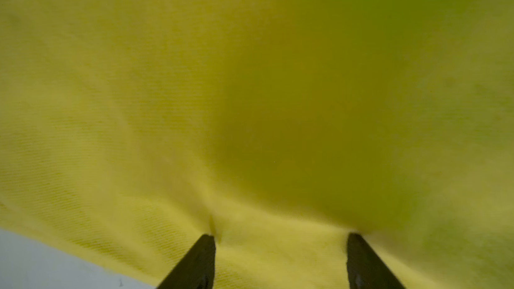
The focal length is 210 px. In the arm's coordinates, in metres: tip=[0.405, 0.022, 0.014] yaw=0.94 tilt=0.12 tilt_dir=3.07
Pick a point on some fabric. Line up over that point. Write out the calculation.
Fabric: at (276, 95)
Going straight down, the gripper lands at: (280, 240)
Offset right in the image ≈ -0.001 m
Offset up in the image ≈ 0.065 m
Image right, in the arm's axes = (cos(yaw), sin(yaw)) = (cos(0.94), sin(0.94)) = (0.590, 0.808)
Image up, in the arm's axes = (-sin(yaw), cos(yaw)) = (-0.808, 0.590)
Move = offset right * image right + offset up * image up = -0.001 * (0.590, 0.808) + 0.065 * (-0.808, 0.590) = (-0.053, 0.038) m
Target = tip + move = (0.405, 0.022) + (-0.053, 0.038) = (0.352, 0.060) m
Length of the move = sqrt((-0.053)^2 + 0.038^2) = 0.065 m
Lined up before moving (within 0.02 m)? 0.065 >= 0.02, so no
